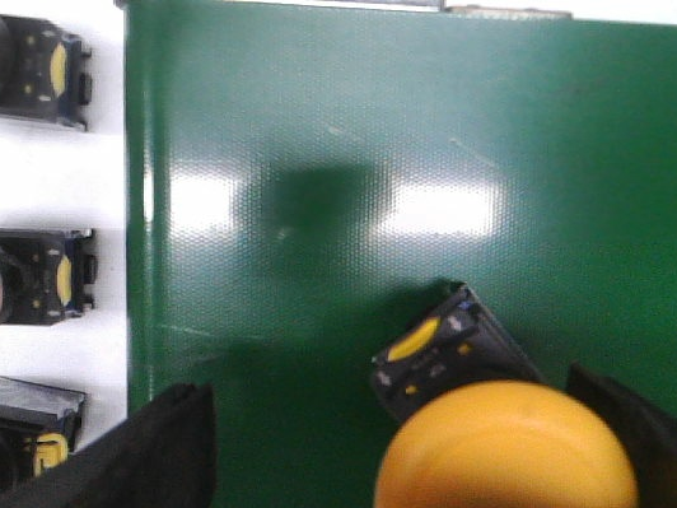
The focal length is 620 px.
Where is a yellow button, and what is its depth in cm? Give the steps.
Location: (505, 497)
Edges: (376, 495), (636, 495)
Apparent span = 636 - 376 = 260 px
Actual span ≈ 4.0 cm
Distance = focal length * actual span / apparent span = 620 * 4.0 / 260 = 9.5 cm
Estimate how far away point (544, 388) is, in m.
0.099
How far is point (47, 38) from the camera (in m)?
0.178
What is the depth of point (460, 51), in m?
0.157
